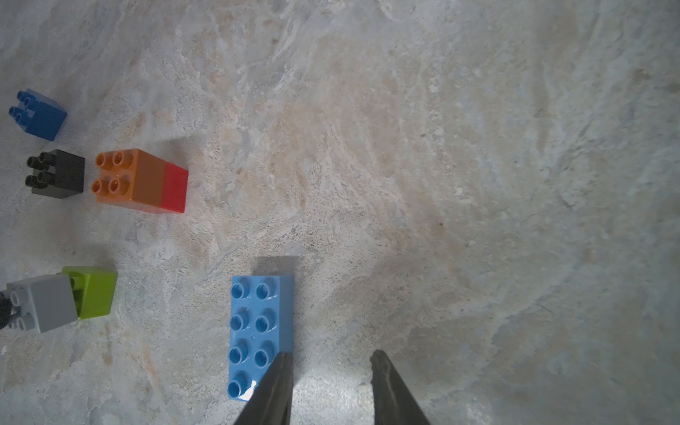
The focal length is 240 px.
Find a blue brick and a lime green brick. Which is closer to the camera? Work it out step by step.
Blue brick: pixel (260, 322), depth ~ 13.3 cm
Lime green brick: pixel (93, 281), depth ~ 18.1 cm
Compare the depths: 13.3 < 18.1
Closer: blue brick
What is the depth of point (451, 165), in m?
0.134
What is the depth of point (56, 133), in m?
0.244
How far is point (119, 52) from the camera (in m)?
0.233
